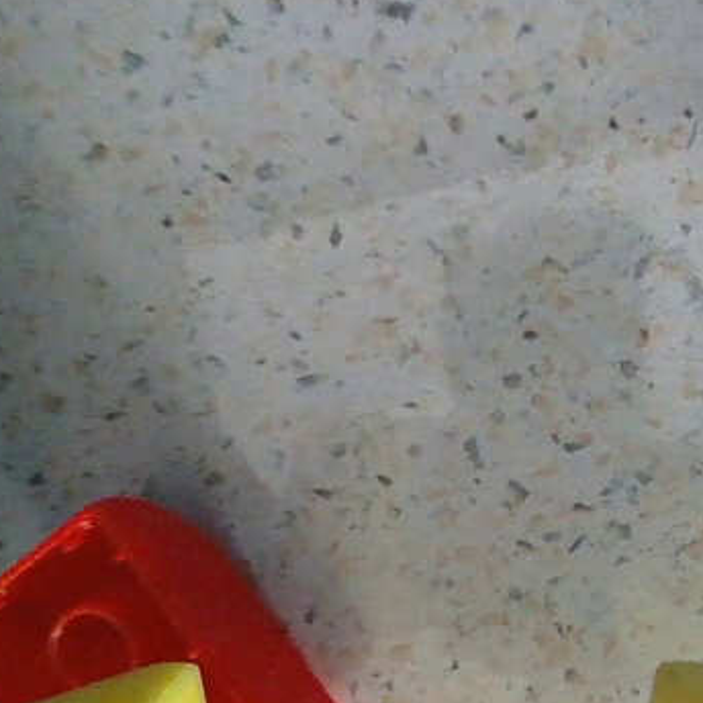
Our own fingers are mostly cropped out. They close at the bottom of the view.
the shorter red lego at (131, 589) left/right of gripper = left
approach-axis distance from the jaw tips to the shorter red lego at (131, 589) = 1.7 cm
